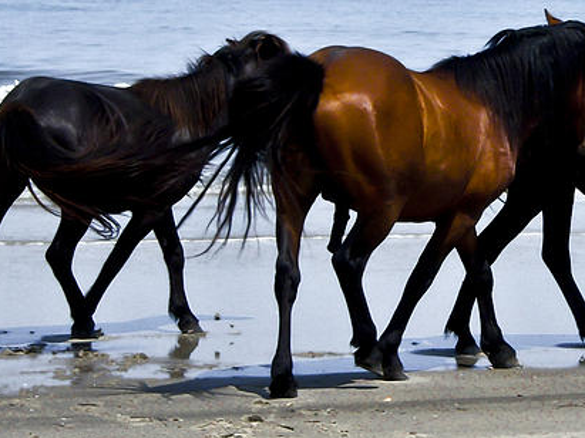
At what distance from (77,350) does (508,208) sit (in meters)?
2.57

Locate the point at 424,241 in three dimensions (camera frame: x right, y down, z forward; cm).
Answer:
(104, 17, 2456)

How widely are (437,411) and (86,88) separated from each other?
3.83 meters

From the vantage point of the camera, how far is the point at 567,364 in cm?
1579

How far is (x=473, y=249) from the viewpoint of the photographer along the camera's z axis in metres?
15.0

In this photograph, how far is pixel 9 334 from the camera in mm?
17000

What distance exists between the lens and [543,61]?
1483cm

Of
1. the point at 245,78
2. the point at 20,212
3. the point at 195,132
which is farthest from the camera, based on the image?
the point at 20,212

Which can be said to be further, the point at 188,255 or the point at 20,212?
the point at 20,212

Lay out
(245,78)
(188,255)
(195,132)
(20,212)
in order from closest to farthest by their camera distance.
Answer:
(245,78) → (195,132) → (188,255) → (20,212)

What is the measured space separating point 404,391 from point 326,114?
1.57 m

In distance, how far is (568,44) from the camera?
1488 cm

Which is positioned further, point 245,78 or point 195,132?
point 195,132

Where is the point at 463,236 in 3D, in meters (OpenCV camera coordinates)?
(0.81, 0.08, 14.80)

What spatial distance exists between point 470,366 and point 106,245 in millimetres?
8338

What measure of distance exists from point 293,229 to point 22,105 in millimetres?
2948

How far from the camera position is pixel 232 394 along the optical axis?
45.3ft

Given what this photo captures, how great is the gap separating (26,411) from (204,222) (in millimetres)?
13398

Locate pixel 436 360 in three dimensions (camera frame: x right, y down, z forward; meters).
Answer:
(0.74, 0.73, 16.10)

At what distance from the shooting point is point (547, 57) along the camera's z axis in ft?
48.7

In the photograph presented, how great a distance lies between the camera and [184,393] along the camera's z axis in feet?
45.6

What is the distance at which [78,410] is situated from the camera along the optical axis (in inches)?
510
